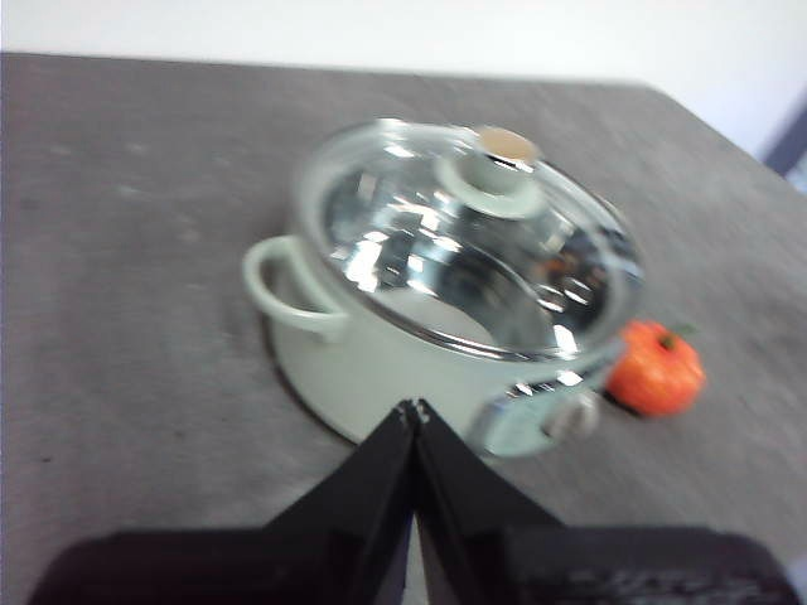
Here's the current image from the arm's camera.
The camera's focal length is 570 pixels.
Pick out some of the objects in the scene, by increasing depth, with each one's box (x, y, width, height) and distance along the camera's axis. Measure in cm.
white pot: [243, 217, 377, 239]; 32.6 cm
glass pot lid: [295, 120, 347, 240]; 42.1 cm
orange pumpkin: [607, 321, 99, 95]; 46.3 cm

